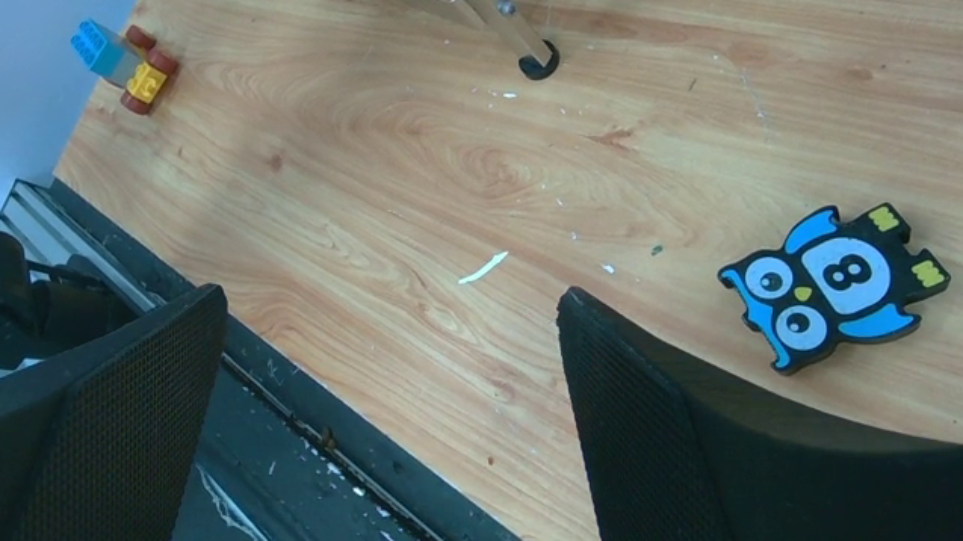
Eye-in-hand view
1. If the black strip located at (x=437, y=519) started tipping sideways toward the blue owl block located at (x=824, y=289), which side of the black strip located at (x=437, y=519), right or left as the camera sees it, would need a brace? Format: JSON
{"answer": "right"}
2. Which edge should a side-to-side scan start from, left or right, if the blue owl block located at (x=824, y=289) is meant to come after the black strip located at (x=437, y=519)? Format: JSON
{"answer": "left"}
